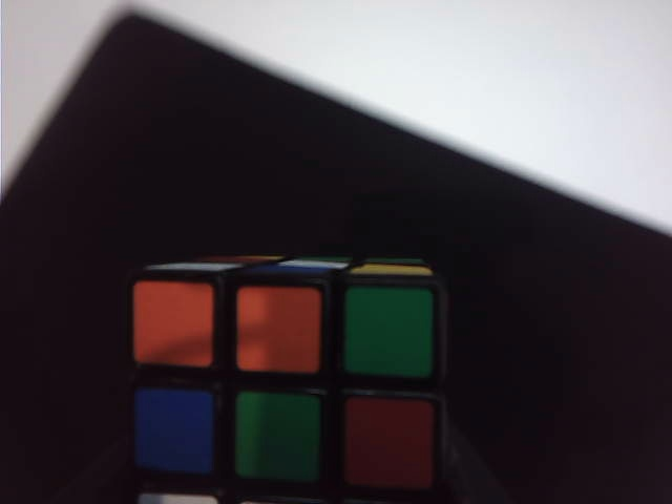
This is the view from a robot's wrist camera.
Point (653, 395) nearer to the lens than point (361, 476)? No
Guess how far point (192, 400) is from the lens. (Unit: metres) 0.087 m
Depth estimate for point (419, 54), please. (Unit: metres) 0.250 m
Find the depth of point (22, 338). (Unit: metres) 0.247 m
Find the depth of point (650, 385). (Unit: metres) 0.205 m
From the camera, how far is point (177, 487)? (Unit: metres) 0.087 m
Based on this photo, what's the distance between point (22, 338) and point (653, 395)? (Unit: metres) 0.301 m
